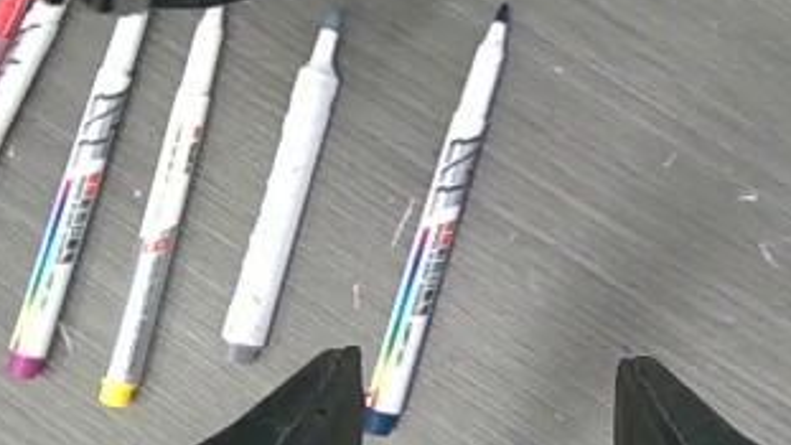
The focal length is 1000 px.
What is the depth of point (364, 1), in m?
0.311
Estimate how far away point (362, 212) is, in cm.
30.9
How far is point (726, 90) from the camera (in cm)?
30.0
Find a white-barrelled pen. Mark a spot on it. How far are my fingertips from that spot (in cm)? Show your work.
Where the fingertips would meet: pixel (485, 375), depth ≈ 14.9 cm
White-barrelled pen: pixel (250, 314), depth ≈ 30.2 cm
Forward = object depth - fingertip depth = 30.2 - 14.9 = 15.3 cm
Right of the fingertips ≈ -7.3 cm
Down from the fingertips ≈ 0.0 cm
Straight-line distance = √(forward² + right² + down²) = √(15.3² + (-7.3)² + 0.0²) = 17.0 cm
